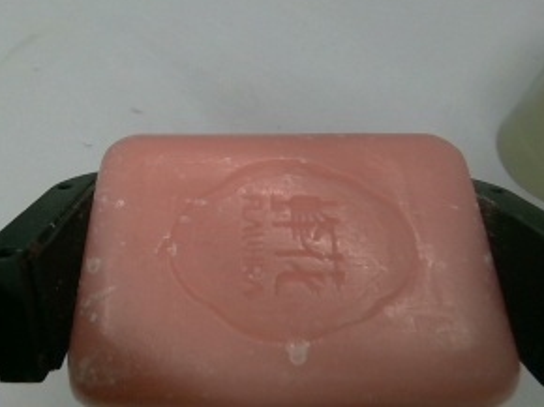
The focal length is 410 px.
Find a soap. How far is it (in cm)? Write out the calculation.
Position in the image: (287, 280)
Edges: (83, 270), (492, 270)
Apparent size = 492 - 83 = 409 px
Physical size: about 7.0 cm
Distance from the camera = focal length * physical size / apparent size = 410 * 7.0 / 409 = 7.0 cm
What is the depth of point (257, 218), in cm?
7.2
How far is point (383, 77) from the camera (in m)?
0.156
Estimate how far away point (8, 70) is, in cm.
17.6
